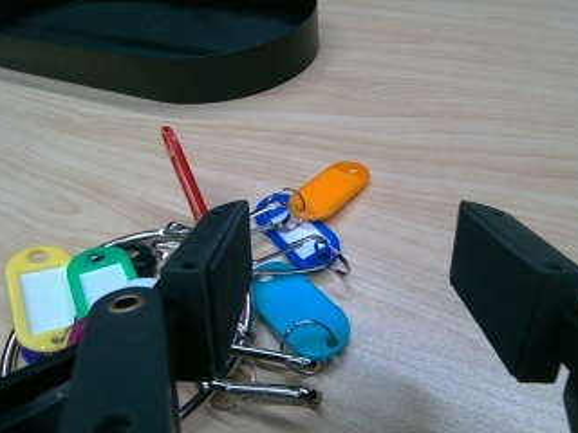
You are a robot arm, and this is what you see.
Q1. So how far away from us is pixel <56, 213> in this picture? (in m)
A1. Approx. 0.19 m.

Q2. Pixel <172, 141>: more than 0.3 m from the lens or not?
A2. No.

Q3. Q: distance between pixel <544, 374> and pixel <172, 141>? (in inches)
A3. Approx. 6 in.

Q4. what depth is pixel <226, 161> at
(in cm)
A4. Approx. 21 cm.

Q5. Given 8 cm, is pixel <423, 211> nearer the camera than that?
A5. No.

